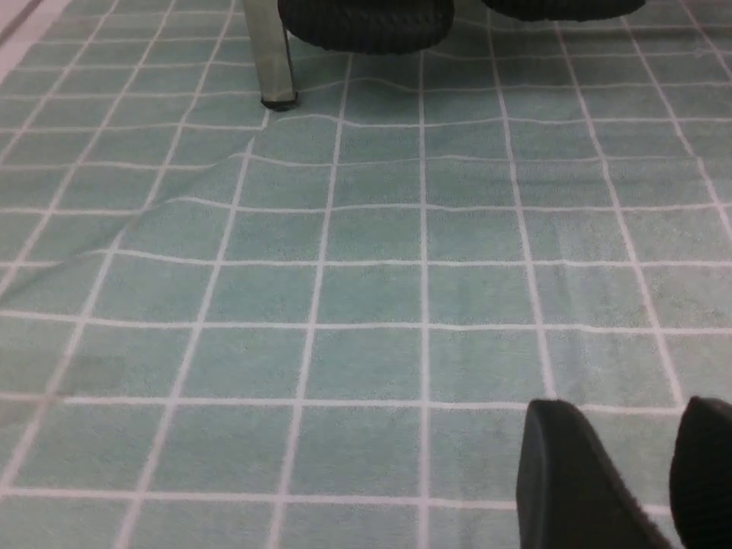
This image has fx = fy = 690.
| proximity winner point (x=252, y=322) vs point (x=698, y=467) | point (x=698, y=467) |
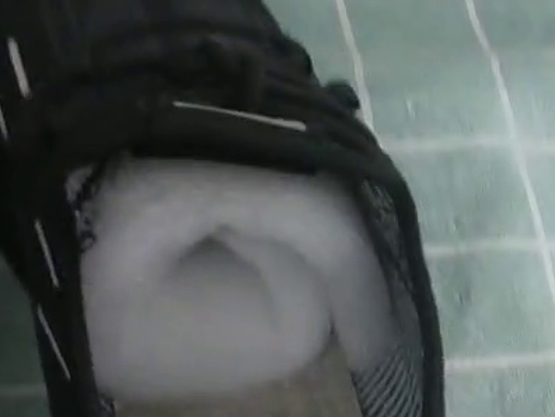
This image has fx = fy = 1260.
| proximity winner point (x=487, y=198) vs point (x=63, y=169) | point (x=63, y=169) |
